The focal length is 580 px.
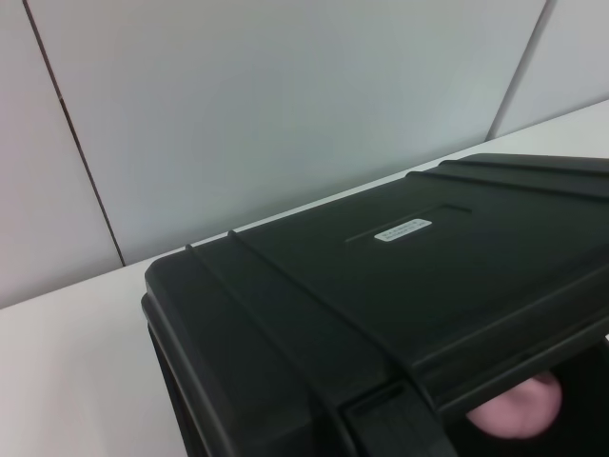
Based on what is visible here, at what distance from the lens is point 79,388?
0.425 m

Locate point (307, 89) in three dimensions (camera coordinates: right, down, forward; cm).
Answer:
(0.3, -11.2, 44.9)

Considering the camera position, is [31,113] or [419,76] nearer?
[31,113]

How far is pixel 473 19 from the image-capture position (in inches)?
18.87

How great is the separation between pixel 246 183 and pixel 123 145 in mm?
118

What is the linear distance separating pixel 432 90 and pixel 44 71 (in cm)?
32.0

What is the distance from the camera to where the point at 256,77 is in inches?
16.47

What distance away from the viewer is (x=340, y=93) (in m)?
0.469

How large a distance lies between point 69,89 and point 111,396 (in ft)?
0.702

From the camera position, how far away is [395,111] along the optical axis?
51.7cm

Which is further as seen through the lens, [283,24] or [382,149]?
[382,149]

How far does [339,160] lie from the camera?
20.89 inches

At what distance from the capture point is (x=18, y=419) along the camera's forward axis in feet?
1.354

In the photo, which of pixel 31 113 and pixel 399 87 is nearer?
pixel 31 113

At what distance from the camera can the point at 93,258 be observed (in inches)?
19.08

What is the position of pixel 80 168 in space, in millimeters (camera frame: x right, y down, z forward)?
(-155, -47, 409)

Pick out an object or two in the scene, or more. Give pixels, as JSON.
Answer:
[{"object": "small white label", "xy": [402, 229]}, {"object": "raised black lid", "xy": [400, 276]}]

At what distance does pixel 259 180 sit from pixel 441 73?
183 mm
